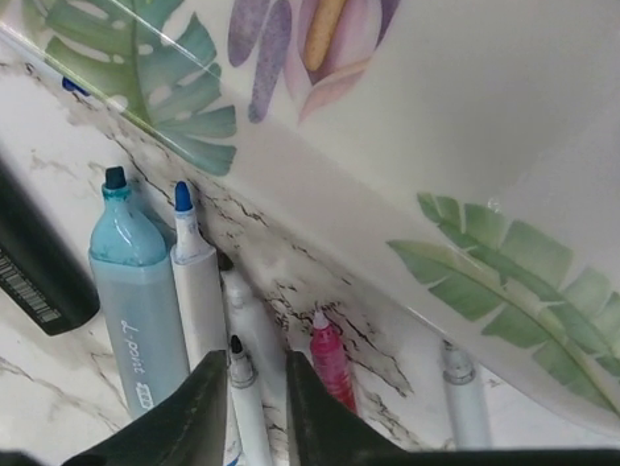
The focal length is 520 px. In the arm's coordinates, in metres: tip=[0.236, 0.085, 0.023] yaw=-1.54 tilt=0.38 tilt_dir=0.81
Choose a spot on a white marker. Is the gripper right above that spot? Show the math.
White marker: pixel (243, 378)
Spot straight below the gripper: (266, 342)
Gap right in the image ≈ -0.006 m
Gap up in the image ≈ -0.012 m
Image right, in the arm's axes = (cos(yaw), sin(yaw)) = (cos(-1.54), sin(-1.54)) = (0.031, -1.000)
Image up, in the arm's axes = (-sin(yaw), cos(yaw)) = (1.000, 0.031)
Move = gap right · image right + gap up · image up = -0.006 · (0.031, -1.000) + (-0.012) · (1.000, 0.031) = (-0.012, 0.006) m
Target = tip + move = (0.236, 0.085) + (-0.012, 0.006) = (0.224, 0.091) m
Distance to move = √((-0.012)² + 0.006²) = 0.013 m
Lined up (within 0.02 m)? 0.013 < 0.02, so yes
